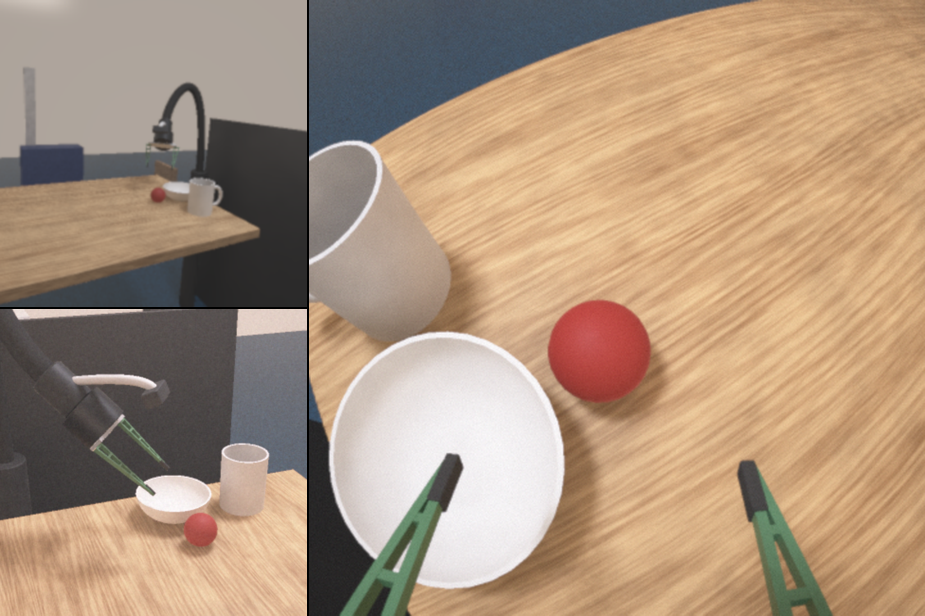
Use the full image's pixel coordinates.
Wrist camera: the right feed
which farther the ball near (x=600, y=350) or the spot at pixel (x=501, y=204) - The spot at pixel (x=501, y=204).
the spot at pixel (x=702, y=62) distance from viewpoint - 37.9 centimetres.
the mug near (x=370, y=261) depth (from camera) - 19.0 centimetres.
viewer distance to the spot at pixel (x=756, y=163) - 32.1 centimetres.
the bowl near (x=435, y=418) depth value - 23.8 centimetres.
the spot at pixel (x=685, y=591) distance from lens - 20.2 centimetres.
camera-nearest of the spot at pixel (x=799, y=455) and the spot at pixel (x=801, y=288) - The spot at pixel (x=799, y=455).
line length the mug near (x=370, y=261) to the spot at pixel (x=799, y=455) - 27.0 centimetres.
